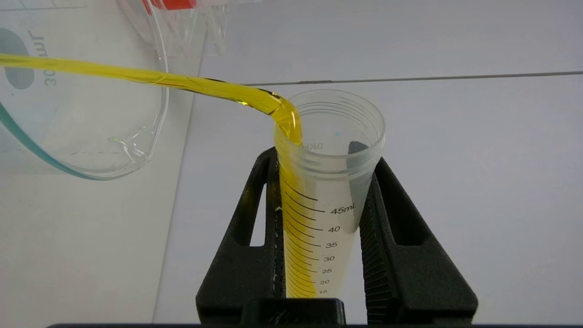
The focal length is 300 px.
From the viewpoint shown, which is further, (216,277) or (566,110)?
(566,110)

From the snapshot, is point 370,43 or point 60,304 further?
point 370,43

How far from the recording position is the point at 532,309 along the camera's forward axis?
0.29 meters

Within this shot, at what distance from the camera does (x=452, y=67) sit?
40.3 centimetres

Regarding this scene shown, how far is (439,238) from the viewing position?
31.7 centimetres

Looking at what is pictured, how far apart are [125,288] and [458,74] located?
46.1 cm

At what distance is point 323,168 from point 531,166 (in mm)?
342

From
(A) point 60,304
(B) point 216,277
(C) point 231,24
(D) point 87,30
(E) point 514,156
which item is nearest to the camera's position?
(B) point 216,277

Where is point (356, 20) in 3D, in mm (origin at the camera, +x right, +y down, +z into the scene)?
(97, -227, 454)

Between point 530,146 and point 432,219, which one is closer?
point 432,219

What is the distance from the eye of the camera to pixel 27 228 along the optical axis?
0.566 feet

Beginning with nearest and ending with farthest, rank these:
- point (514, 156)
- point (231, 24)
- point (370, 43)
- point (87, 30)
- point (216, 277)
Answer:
point (216, 277) → point (87, 30) → point (514, 156) → point (370, 43) → point (231, 24)

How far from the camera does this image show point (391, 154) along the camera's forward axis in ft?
1.18

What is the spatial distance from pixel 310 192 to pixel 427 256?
5.4 centimetres

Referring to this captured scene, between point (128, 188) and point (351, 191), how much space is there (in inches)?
8.77

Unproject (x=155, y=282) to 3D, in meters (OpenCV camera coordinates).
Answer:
(-0.145, 0.121, 0.311)

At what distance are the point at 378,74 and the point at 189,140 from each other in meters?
0.27

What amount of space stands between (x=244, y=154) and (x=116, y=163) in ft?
0.51

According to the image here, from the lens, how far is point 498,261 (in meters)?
0.30

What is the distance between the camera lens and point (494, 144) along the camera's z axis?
0.36 meters

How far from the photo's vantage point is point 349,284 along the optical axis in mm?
304

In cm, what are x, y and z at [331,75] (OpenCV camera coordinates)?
(5.3, -12.9, 41.6)

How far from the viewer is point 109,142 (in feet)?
0.80
